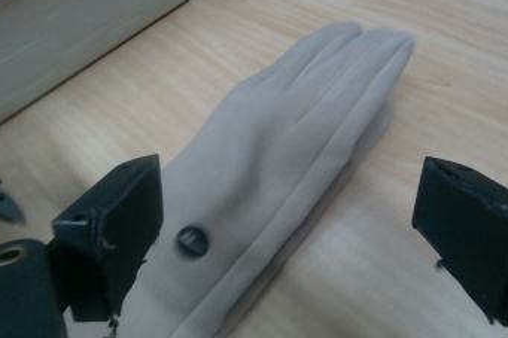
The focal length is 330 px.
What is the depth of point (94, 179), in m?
0.203
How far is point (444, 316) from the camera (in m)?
0.143
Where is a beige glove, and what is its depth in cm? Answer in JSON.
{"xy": [255, 177], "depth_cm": 15.5}
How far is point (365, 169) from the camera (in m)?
0.189
